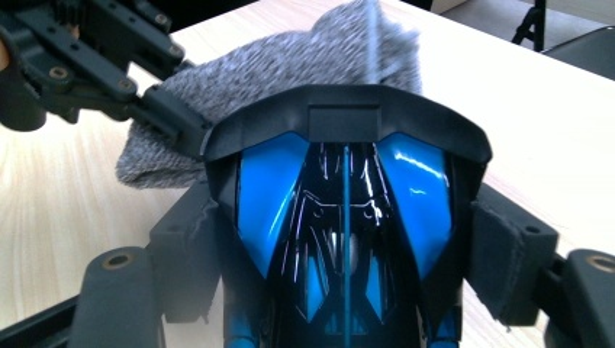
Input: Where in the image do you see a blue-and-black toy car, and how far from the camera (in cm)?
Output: (344, 210), 7.5 cm
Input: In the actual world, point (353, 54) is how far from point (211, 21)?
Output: roughly 43.9 cm
